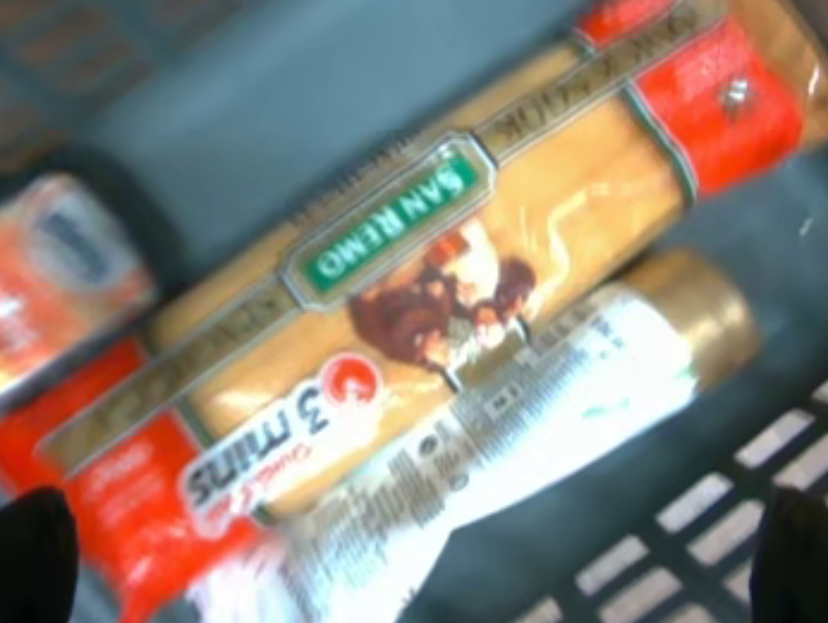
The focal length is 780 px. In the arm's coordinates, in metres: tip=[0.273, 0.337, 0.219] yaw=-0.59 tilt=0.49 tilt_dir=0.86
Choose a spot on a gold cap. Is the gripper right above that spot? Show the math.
Gold cap: pixel (683, 286)
Going straight down, the gripper lands at: (367, 375)
Offset right in the image ≈ 0.104 m
Offset up in the image ≈ 0.030 m
Image right, in the arm's axes = (cos(yaw), sin(yaw)) = (cos(-0.59), sin(-0.59)) = (0.831, -0.556)
Image up, in the arm's axes = (-sin(yaw), cos(yaw)) = (0.556, 0.831)
Move = offset right × image right + offset up × image up = 0.104 × (0.831, -0.556) + 0.030 × (0.556, 0.831) = (0.103, -0.033) m
Target = tip + move = (0.273, 0.337) + (0.103, -0.033) = (0.376, 0.304) m
Distance to move = √(0.103² + (-0.033)²) = 0.108 m
Lined up (within 0.02 m)? 0.108 ≥ 0.02, so no
